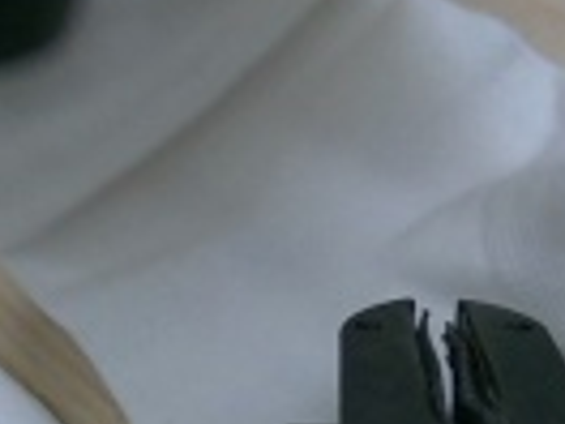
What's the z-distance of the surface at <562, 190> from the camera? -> The depth is 104mm.
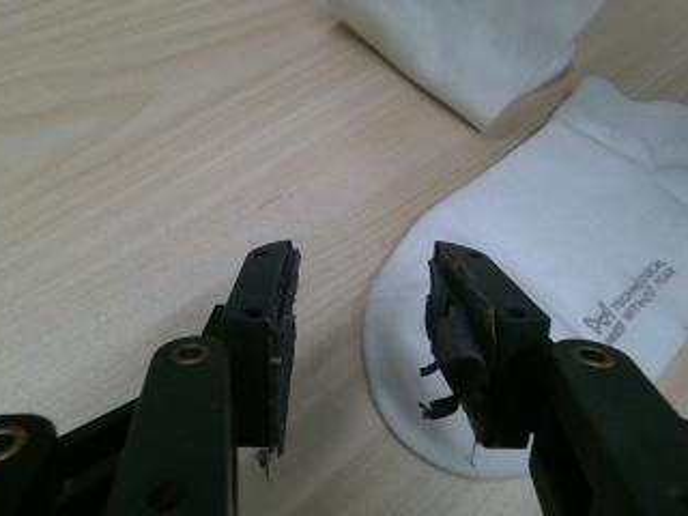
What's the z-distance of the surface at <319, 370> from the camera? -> The depth is 123mm.
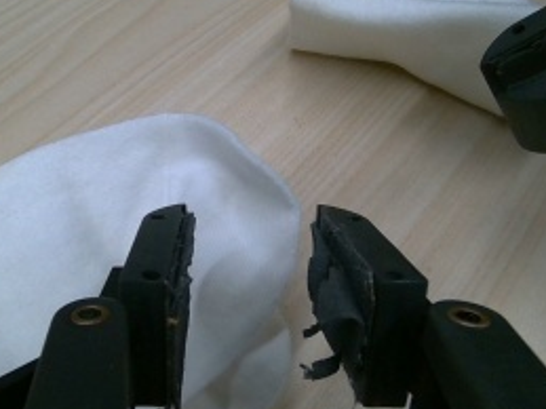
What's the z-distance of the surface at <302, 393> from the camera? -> The depth is 122mm.
